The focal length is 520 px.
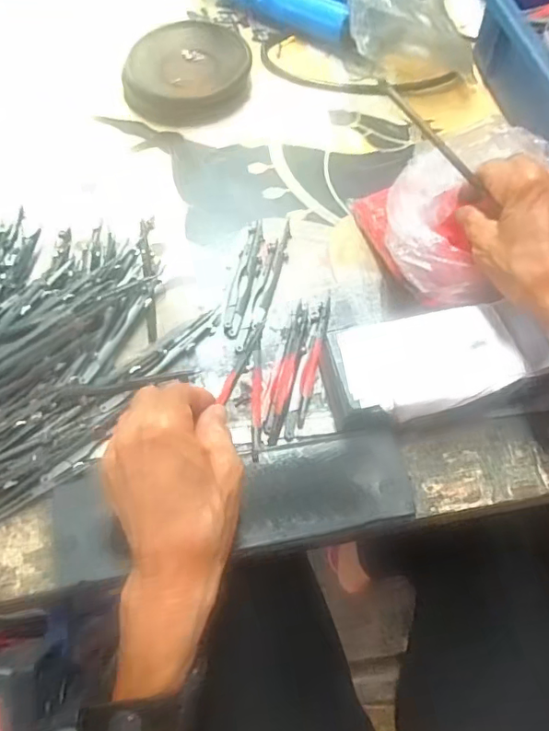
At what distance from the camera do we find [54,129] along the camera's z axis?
48.2cm

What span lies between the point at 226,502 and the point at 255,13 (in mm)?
523

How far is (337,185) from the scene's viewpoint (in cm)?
46.0

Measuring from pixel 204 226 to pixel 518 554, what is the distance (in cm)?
38.1

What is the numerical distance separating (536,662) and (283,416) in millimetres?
290

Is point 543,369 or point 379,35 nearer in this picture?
point 543,369

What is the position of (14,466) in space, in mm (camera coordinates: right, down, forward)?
(-161, 62, 324)

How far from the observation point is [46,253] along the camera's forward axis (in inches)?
15.99

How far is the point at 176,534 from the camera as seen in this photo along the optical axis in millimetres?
239

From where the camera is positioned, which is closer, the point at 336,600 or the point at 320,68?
the point at 320,68

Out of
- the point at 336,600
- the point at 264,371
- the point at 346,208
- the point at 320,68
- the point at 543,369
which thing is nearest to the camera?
the point at 543,369

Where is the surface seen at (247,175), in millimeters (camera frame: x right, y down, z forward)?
(-24, -168, 462)

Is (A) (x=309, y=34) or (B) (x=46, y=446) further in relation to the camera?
(A) (x=309, y=34)

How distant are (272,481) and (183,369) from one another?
10.4cm

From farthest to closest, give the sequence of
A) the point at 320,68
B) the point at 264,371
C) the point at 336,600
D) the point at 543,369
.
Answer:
the point at 336,600 > the point at 320,68 > the point at 264,371 > the point at 543,369

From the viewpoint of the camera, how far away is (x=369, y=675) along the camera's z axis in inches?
19.44

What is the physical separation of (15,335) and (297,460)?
0.205 metres

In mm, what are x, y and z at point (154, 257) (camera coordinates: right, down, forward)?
(-95, -86, 415)

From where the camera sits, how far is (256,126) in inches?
19.25

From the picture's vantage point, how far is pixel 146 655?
0.755ft

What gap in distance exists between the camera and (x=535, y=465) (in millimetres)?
351

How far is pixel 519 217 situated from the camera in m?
0.298

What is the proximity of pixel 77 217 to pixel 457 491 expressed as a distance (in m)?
0.356
